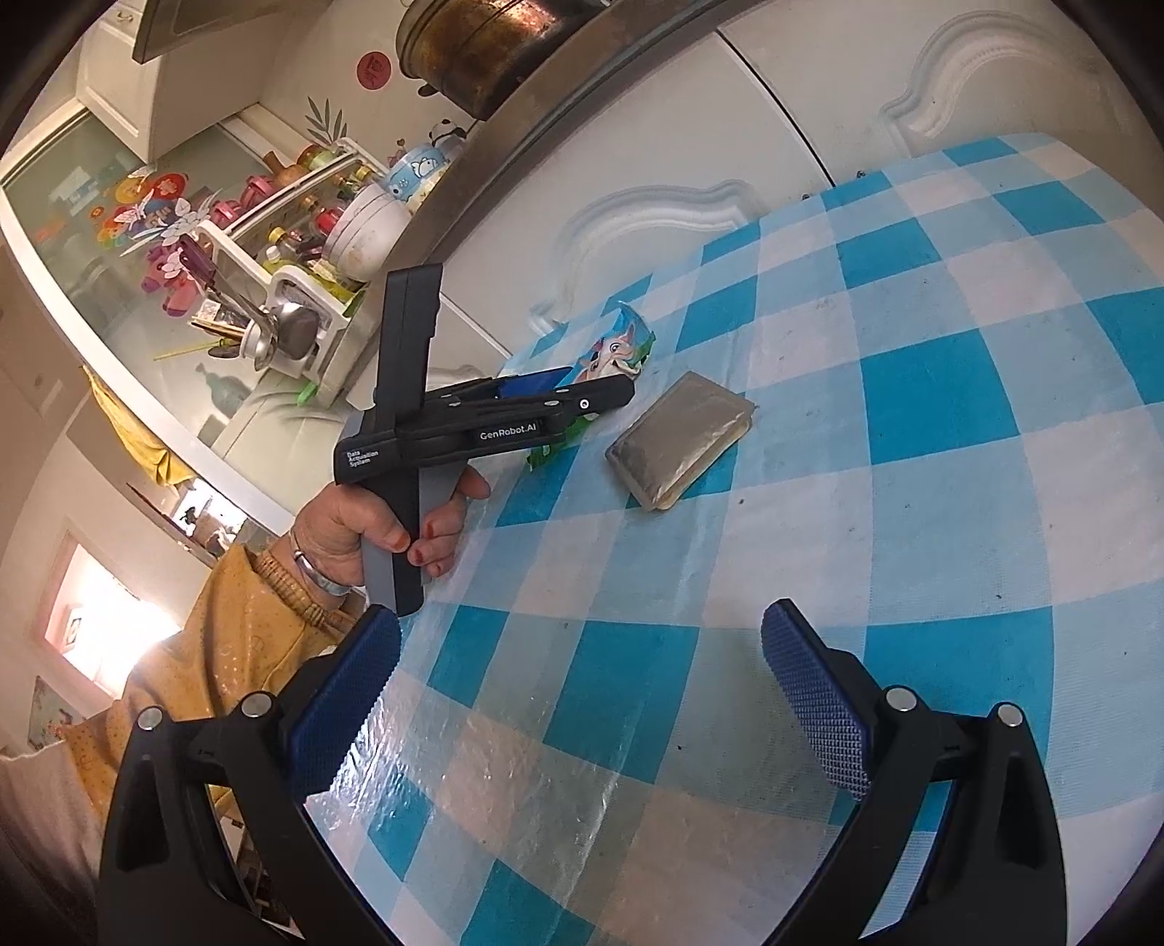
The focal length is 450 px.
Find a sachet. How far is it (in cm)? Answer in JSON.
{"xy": [680, 448], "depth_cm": 19.0}
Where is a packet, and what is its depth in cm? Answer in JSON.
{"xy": [615, 349], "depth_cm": 29.0}
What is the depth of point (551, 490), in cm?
26.8
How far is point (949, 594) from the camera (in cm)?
8.8
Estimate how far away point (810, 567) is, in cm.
12.7
